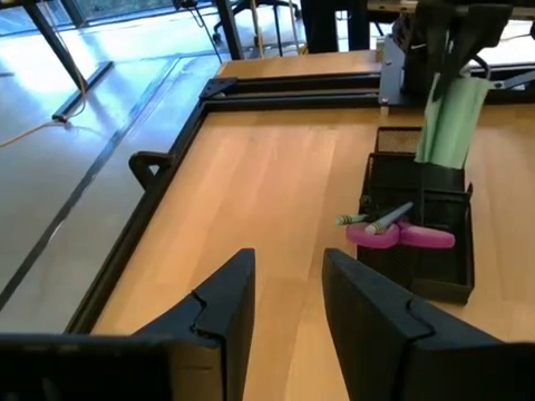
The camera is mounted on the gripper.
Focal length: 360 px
Give the horizontal offset in the image from the fingertips to the organizer at pixel [433, 272].
right: 168 mm
up/down in my cam frame to face the organizer at pixel [433, 272]
down
How much does the wrist need to advance for the fingertips to be even with the organizer at pixel [433, 272]?
211 mm
